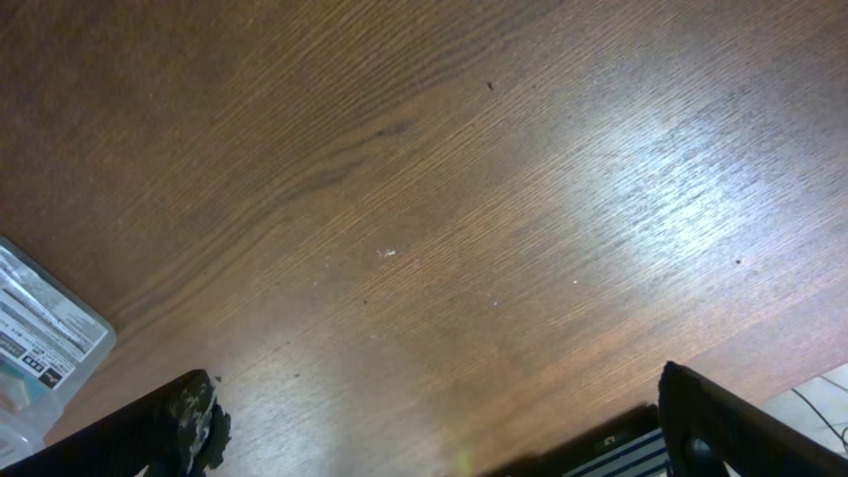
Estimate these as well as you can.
Query: How far across, left or right, is the container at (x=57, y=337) from the jaws? Use a full sentence.
Result: The lateral move that lines the hand up with the container is 0.228 m left.
Query: how far in front of the tool tip is the container, along the approach
Use a full sentence.
Result: The gripper's remaining advance to be level with the container is 0.143 m.
